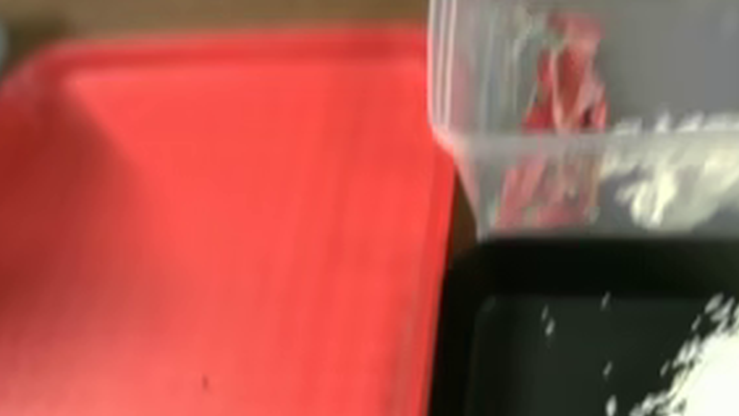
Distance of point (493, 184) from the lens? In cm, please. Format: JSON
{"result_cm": 35.6}
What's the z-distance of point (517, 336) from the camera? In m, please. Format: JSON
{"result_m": 0.389}
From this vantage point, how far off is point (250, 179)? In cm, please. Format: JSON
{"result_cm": 47.9}
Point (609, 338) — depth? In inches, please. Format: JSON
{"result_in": 14.8}
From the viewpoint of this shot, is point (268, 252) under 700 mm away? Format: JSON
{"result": true}
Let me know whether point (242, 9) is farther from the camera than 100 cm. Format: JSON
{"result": false}
